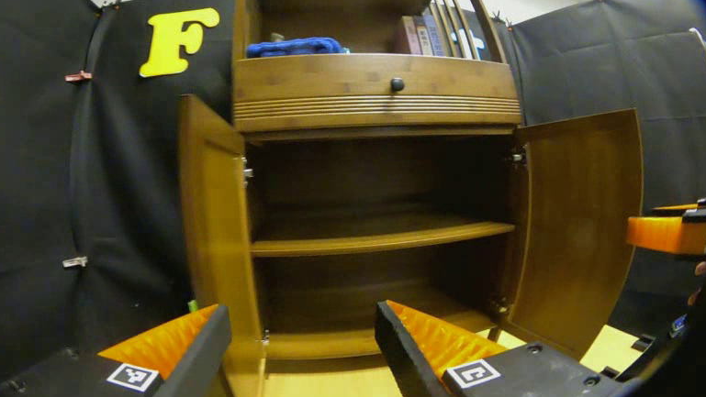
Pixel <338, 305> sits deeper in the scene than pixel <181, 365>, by 29.3 inches.
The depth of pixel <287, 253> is 19.9 inches.
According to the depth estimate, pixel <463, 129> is 20.8 inches from the camera.
